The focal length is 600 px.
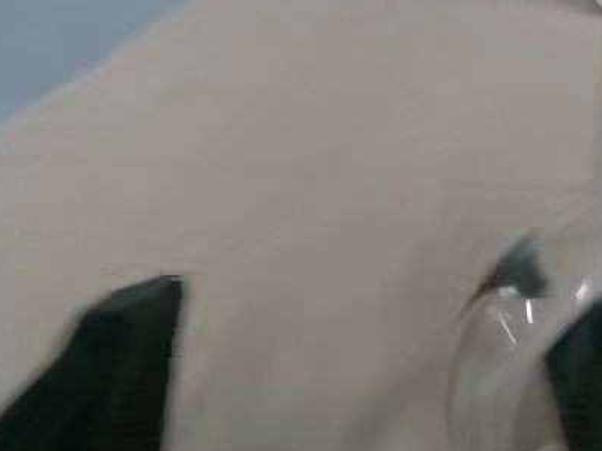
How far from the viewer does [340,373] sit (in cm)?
16.1

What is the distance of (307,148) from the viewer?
0.952ft

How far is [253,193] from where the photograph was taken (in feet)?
0.861

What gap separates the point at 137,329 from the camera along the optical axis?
0.077m

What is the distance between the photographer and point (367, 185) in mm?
251

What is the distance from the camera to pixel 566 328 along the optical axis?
80mm

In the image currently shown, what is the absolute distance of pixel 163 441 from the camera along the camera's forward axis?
0.085 m

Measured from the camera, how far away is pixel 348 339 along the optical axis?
0.560ft

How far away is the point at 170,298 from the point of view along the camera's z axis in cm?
9.2
